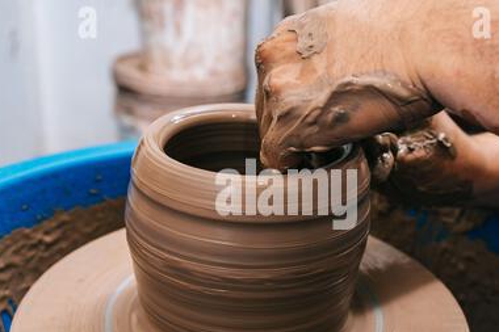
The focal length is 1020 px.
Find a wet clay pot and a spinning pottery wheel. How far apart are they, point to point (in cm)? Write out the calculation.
Wet clay pot: pixel (237, 252), depth ≈ 59.9 cm
Spinning pottery wheel: pixel (234, 298), depth ≈ 61.1 cm
Gap in the image plane ≈ 2.8 cm
Depth gap = 61.1 - 59.9 = 1.2 cm
Straight-line distance = √(gap in the image plane² + depth gap²) = √(2.8² + 1.2²) = 3.0 cm
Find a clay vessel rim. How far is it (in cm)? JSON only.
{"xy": [213, 117], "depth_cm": 69.4}
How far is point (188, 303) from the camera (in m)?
0.62
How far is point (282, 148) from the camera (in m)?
0.62
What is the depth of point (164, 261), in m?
0.61
